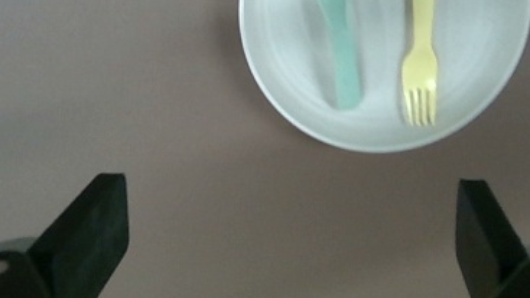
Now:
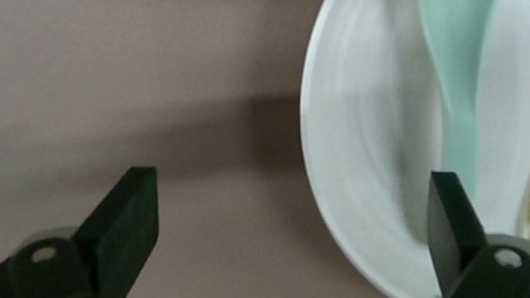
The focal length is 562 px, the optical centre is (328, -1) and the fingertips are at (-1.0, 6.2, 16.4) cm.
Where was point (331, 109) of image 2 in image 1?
[263, 37]
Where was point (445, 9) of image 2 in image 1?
out of view
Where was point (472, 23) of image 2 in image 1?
out of view
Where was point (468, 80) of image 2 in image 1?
[340, 8]
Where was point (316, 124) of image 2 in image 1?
[255, 47]
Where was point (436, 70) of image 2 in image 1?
[320, 5]
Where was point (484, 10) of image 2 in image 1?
out of view
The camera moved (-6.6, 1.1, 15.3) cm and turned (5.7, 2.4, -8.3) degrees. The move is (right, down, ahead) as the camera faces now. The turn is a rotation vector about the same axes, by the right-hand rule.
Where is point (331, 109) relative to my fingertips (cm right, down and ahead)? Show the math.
Same point in image 1: (263, 37)
Lens distortion: small
With the camera's turn undone = (263, 37) rotated by (-5.7, -2.4, 8.3) degrees = (229, 82)
Shift in x = 229 − 331 = -102 px
Pixels from centre = 229 − 328 = -99 px
Depth = (focal length × move right − pixels from centre × move ahead) ÷ shift = (562 × (-6.6) − (-99) × 15.3) ÷ (-102) = (-3709.2 − (-1514.7)) ÷ (-102) = -2194.5 ÷ (-102) = 21.5 cm
Right of the camera = (x − centre x) × depth ÷ focal length = (331 − 328) × 21.5 ÷ 562 = 0.1 cm
Down from the camera = (y − centre y) × depth ÷ focal length = (109 − (-1)) × 21.5 ÷ 562 = 4.2 cm
From the fingertips = (right, down, depth) − fingertips = (0.1, 4.2, 21.5) − (-1.0, 6.2, 16.4) = (1.1, -2.0, 5.1) cm
If I closed now, would that point be between the fingertips? no
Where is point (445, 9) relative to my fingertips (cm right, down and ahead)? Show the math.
Same point in image 1: out of view, so can't triangulate
Depth ≈ 22.0 cm
Right of the camera = (x − centre x) × depth ÷ focal length = (445 − 328) × 22.0 ÷ 562 = 4.6 cm
Down from the camera = (y − centre y) × depth ÷ focal length = (9 − (-1)) × 22.0 ÷ 562 = 0.4 cm
From the fingertips = (right, down, depth) − fingertips = (4.6, 0.4, 22.0) − (-1.0, 6.2, 16.4) = (5.6, -5.8, 5.6) cm
If I closed now, would that point be between the fingertips? no
